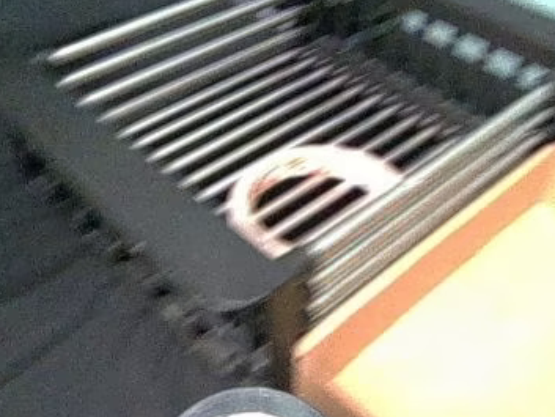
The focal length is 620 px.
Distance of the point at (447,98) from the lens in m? Around 0.398 m
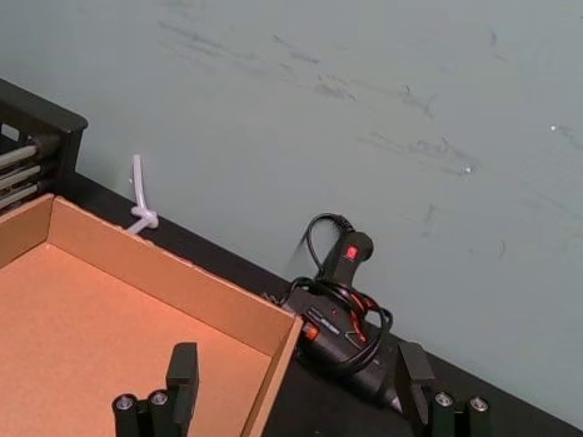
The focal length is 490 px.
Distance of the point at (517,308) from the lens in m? Around 0.399 m
